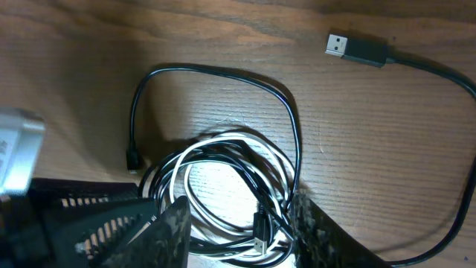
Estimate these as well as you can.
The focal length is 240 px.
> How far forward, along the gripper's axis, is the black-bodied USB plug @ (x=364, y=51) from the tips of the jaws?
10.0 cm.
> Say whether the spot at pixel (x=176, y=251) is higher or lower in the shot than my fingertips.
Lower.
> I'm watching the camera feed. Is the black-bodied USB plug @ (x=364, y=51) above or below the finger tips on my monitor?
Above.
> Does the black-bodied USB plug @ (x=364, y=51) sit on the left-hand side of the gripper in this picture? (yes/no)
no
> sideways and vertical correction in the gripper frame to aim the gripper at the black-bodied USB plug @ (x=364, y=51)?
8.7 cm to the right / 5.4 cm up.
